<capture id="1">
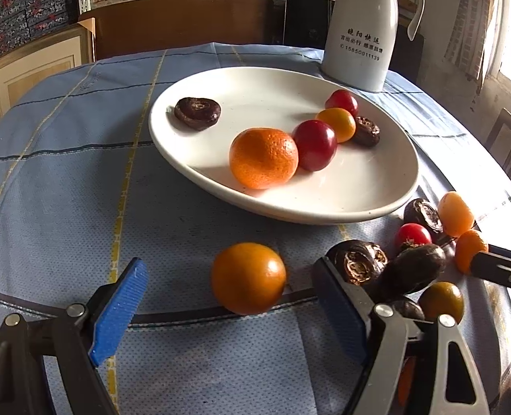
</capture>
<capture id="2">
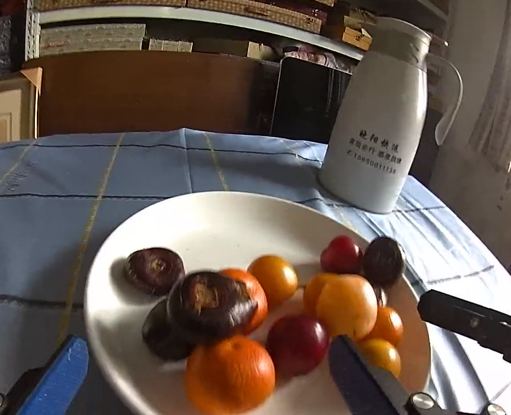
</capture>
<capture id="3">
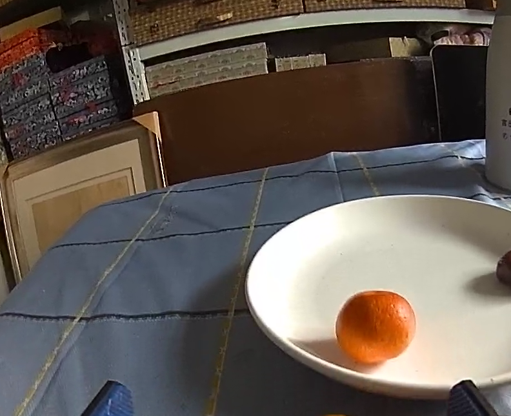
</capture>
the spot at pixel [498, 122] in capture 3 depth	0.435 metres.
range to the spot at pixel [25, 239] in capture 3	1.253 metres.
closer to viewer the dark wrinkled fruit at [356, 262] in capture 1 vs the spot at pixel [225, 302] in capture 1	The spot at pixel [225, 302] in capture 1.
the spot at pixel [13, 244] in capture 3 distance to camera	1.257 metres.
